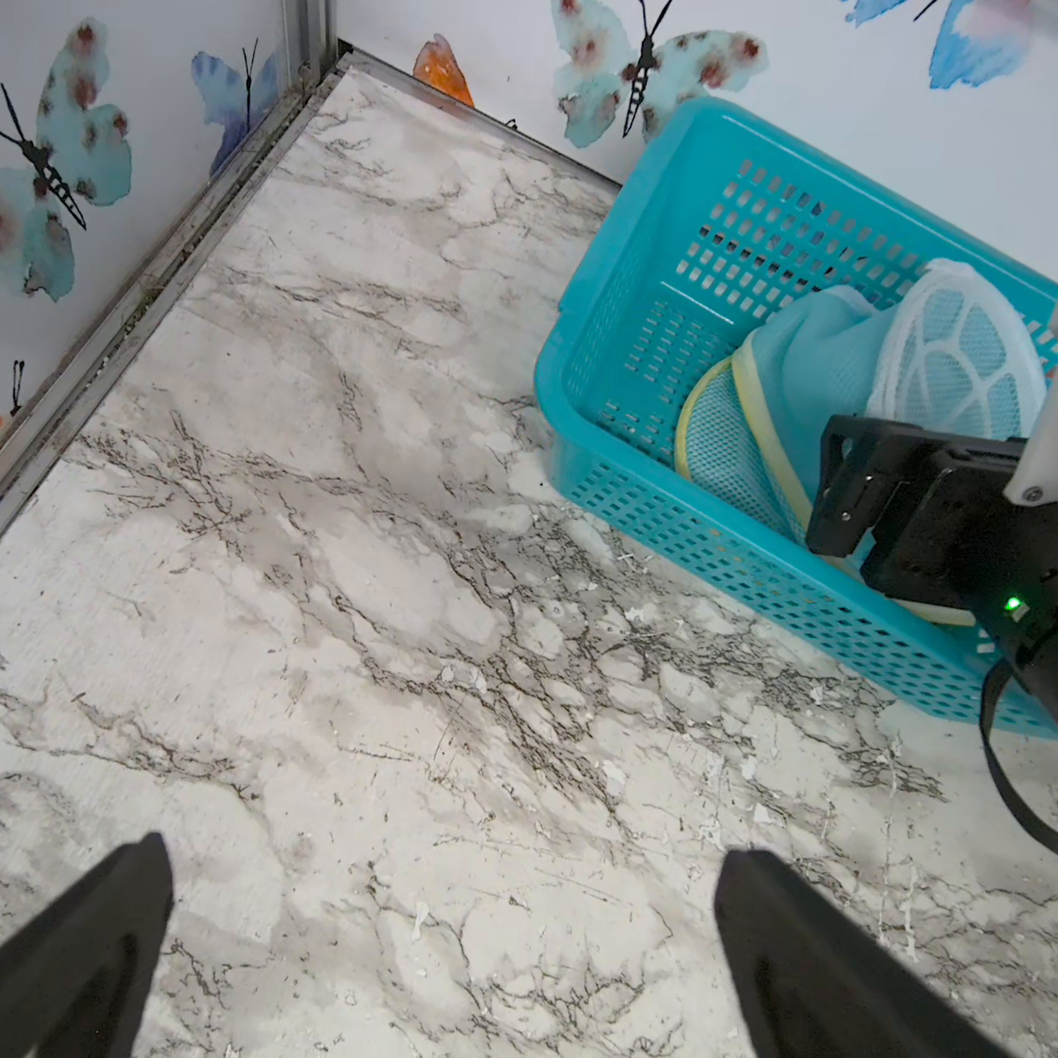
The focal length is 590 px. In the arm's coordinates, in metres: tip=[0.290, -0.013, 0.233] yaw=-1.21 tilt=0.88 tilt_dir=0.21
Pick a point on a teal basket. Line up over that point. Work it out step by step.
Teal basket: pixel (741, 222)
Where the gripper would land: (362, 826)
Gap right in the image ≈ 0.229 m
Gap up in the image ≈ 0.346 m
Image right, in the arm's axes = (cos(yaw), sin(yaw)) = (cos(-1.21), sin(-1.21)) = (0.353, -0.936)
Image up, in the arm's axes = (-sin(yaw), cos(yaw)) = (0.936, 0.353)
Move = gap right × image right + gap up × image up = 0.229 × (0.353, -0.936) + 0.346 × (0.936, 0.353) = (0.405, -0.092) m
Goal = tip + move = (0.290, -0.013) + (0.405, -0.092) = (0.695, -0.105) m
Distance to move = √(0.405² + (-0.092)²) = 0.415 m
Lined up to begin with (within 0.02 m)? 0.415 ≥ 0.02, so no
